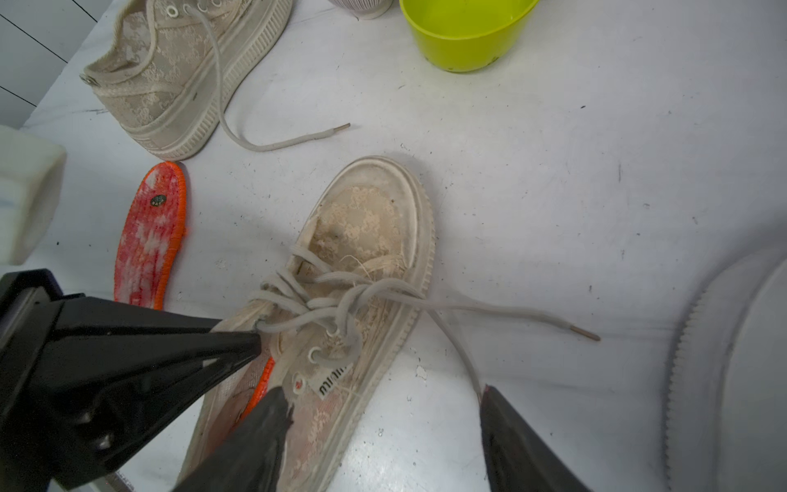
By my estimate, the orange-red insole at x=151, y=236 is 27.4 cm from the camera.
In this image, the orange-red insole at x=151, y=236 sits on the gripper's left.
